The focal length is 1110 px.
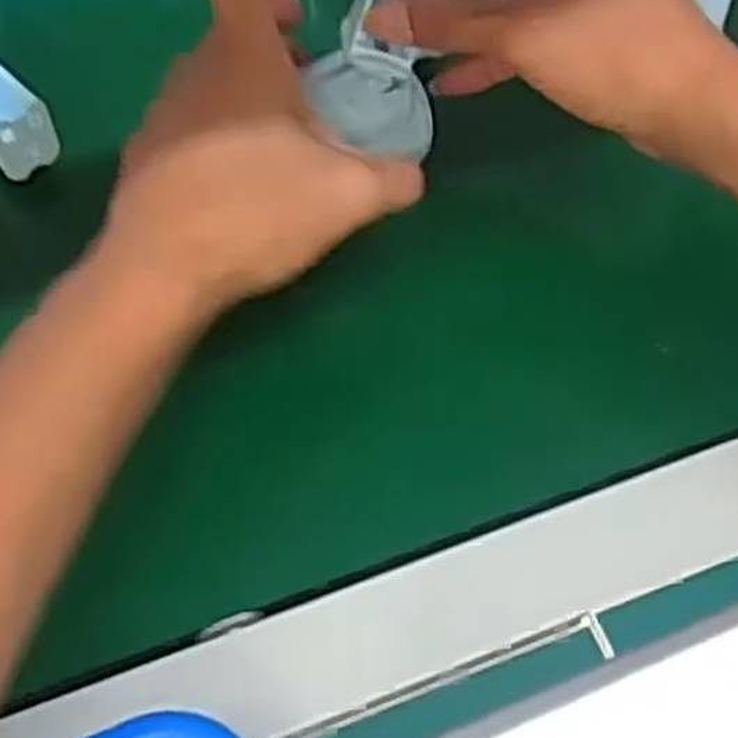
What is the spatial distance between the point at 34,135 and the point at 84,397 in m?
0.19

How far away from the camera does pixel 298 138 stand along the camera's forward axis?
37.6 cm

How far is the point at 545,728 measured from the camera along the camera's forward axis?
0.683ft

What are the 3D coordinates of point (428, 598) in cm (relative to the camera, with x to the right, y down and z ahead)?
(2.0, 7.6, 36.8)

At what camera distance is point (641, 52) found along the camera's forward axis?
0.37m

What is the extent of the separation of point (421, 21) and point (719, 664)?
0.28 metres

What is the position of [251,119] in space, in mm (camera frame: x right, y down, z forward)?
(-40, -86, 382)

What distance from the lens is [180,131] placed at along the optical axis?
0.39 meters

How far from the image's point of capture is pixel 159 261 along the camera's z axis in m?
0.35

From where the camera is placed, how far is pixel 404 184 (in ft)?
1.31

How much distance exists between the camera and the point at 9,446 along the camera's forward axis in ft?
0.99

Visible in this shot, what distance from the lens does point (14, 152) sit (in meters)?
0.47

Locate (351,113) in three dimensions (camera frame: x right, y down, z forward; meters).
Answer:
(-0.006, -0.101, 0.440)

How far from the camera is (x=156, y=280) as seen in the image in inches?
13.62

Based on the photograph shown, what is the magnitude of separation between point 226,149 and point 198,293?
0.05 m
